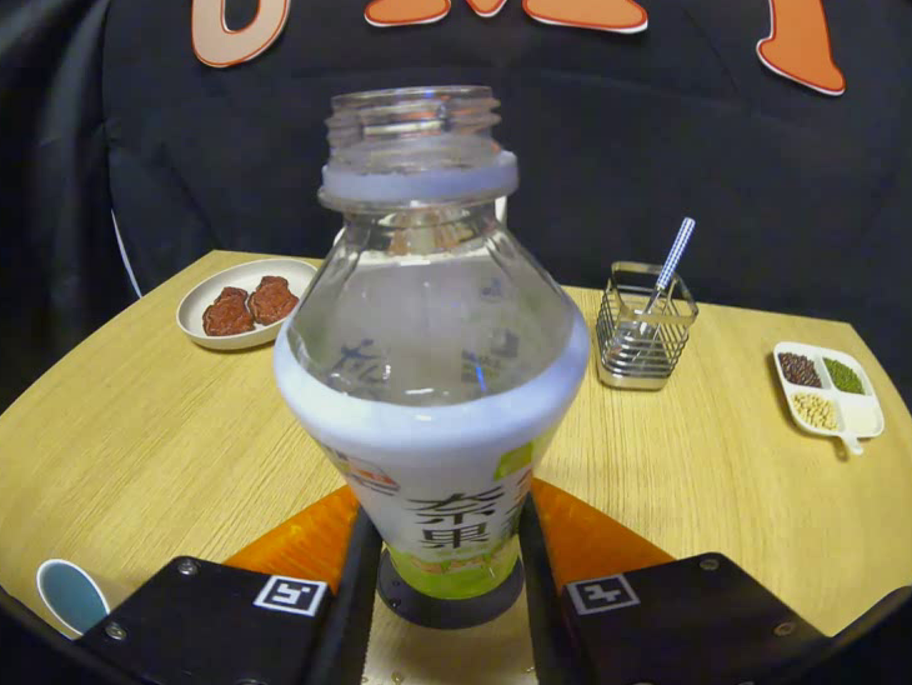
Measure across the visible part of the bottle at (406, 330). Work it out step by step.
True span ≈ 5.6 cm
Opposite edges: (300, 305), (584, 372)
Apparent span = √((584 - 300)² + (372 - 305)²) = 292 px
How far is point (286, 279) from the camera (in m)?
0.521
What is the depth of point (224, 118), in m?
0.586
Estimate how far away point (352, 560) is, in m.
0.089
